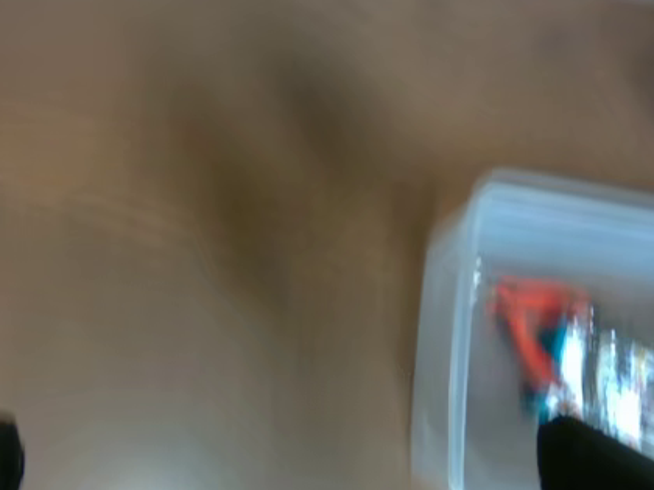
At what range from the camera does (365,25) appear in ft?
1.46

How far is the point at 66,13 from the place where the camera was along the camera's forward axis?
1.300 ft

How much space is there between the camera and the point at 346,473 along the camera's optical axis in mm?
336

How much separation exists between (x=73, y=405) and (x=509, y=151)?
0.38 meters

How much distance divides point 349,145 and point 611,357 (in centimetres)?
25.7

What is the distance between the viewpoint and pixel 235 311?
1.158 feet

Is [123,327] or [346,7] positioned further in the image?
[346,7]

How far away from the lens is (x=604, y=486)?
0.07m

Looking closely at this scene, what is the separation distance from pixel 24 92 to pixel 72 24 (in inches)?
2.78

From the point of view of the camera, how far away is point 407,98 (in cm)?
43.0

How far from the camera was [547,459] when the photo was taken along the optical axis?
0.301ft

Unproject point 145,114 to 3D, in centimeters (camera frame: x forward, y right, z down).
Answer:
(38.3, -14.0, -10.1)

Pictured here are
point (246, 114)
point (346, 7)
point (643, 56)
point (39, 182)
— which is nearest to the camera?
point (39, 182)

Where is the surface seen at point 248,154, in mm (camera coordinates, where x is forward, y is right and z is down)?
(389, -61, -69)

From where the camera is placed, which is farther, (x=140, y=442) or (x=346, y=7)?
(x=346, y=7)

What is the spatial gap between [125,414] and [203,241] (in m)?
0.13

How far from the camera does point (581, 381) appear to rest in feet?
1.19

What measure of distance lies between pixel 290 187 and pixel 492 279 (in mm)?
170

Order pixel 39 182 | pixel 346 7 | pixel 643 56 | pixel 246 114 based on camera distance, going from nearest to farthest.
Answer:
pixel 39 182, pixel 246 114, pixel 346 7, pixel 643 56

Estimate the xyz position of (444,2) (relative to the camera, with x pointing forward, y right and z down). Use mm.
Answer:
(465, 105, -219)

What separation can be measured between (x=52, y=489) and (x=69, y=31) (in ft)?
1.11

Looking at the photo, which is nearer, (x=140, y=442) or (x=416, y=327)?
(x=140, y=442)

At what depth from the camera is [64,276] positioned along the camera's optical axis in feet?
1.11
